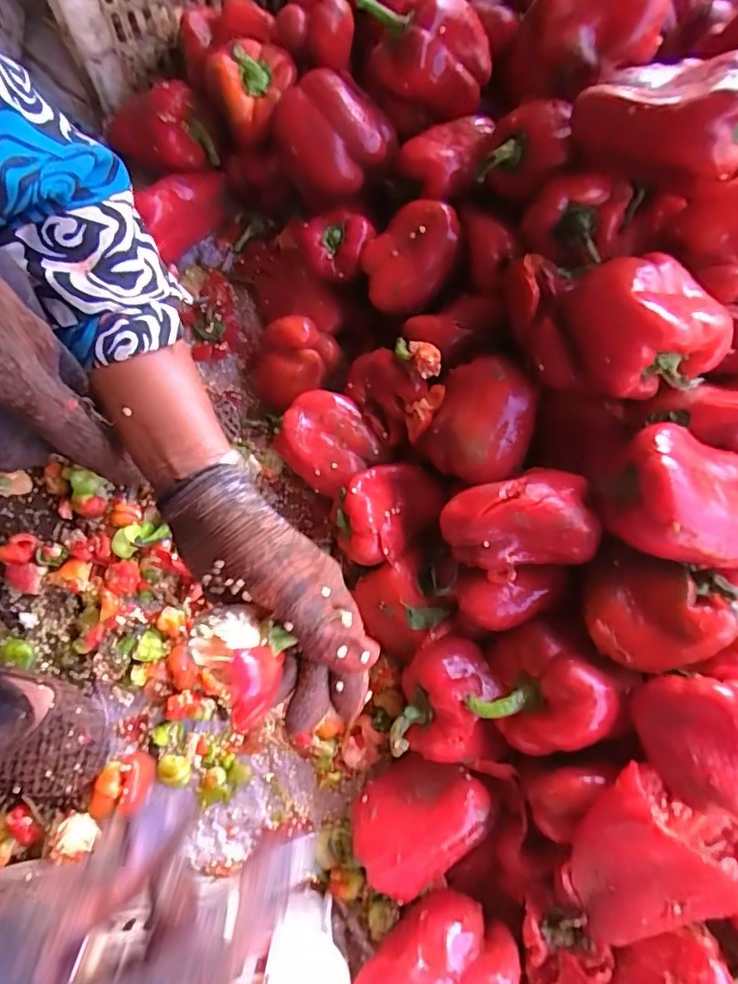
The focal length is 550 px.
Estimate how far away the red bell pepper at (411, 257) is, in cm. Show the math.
Endpoints: (411, 201), (410, 314)
Real size ~ 10.6 cm
Apparent size = sqrt((411 - 410)**2 + (314 - 201)**2) = 113 px
Distance = focal length * real size / apparent size = 550 * 10.6 / 113 = 51.6 cm
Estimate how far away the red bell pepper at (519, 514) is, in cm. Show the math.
Endpoints: (440, 530), (596, 517)
Real size ~ 12.0 cm
Apparent size = sqrt((596 - 440)**2 + (530 - 517)**2) = 157 px
Distance = focal length * real size / apparent size = 550 * 12.0 / 157 = 42.0 cm
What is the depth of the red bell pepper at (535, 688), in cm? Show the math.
Endpoints: (490, 649), (604, 740)
Real size ~ 11.1 cm
Apparent size = sqrt((604 - 490)**2 + (740 - 649)**2) = 146 px
Distance = focal length * real size / apparent size = 550 * 11.1 / 146 = 41.8 cm
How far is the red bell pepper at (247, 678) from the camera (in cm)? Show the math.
Endpoints: (200, 615), (261, 722)
Real size ~ 6.4 cm
Apparent size = sqrt((261 - 200)**2 + (722 - 615)**2) = 123 px
Distance = focal length * real size / apparent size = 550 * 6.4 / 123 = 28.6 cm
